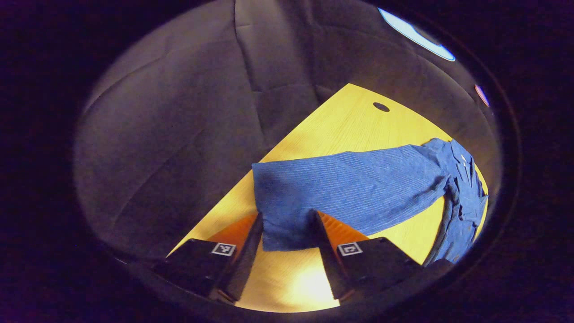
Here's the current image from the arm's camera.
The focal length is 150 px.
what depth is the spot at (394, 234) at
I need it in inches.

Its depth is about 5.1 inches.

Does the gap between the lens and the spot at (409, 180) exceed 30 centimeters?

No

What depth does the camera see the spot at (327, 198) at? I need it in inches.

That's 6.5 inches.

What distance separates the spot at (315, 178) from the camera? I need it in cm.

Roughly 18.2 centimeters.

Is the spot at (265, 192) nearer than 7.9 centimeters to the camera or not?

No

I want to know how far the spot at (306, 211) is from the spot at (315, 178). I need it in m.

Close to 0.050 meters.

